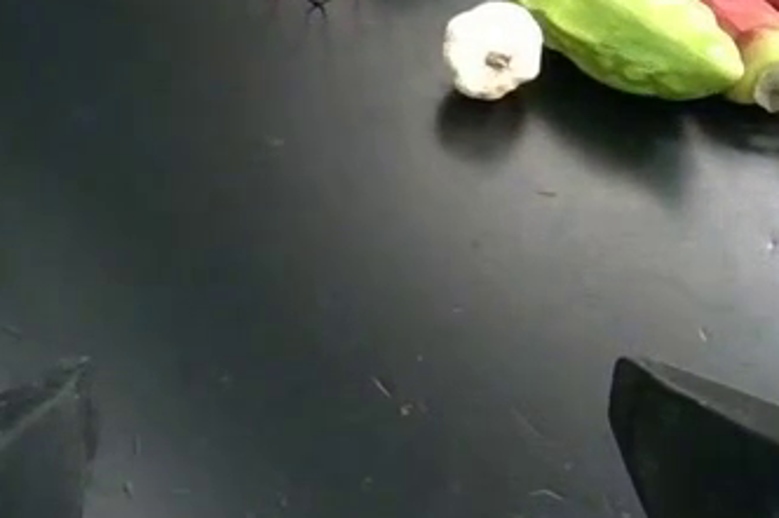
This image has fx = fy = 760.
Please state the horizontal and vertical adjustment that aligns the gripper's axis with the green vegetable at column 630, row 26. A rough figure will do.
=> right by 137 mm / up by 34 mm
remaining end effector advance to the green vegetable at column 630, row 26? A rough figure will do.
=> 258 mm
